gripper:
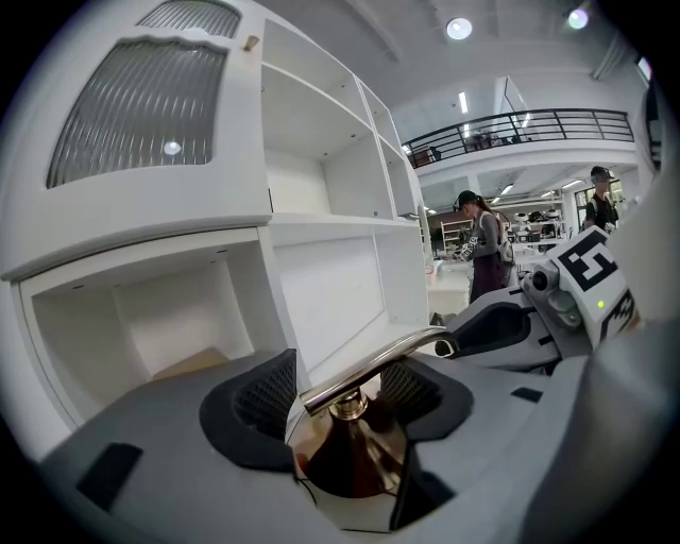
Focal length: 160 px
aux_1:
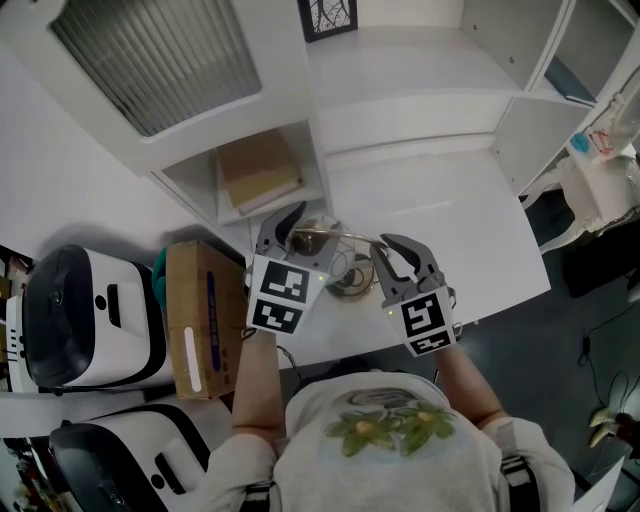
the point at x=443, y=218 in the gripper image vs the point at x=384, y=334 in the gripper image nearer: The point at x=384, y=334 in the gripper image
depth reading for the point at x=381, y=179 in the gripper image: 454 mm
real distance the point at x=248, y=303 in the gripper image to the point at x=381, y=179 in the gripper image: 495 mm
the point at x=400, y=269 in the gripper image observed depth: 804 mm
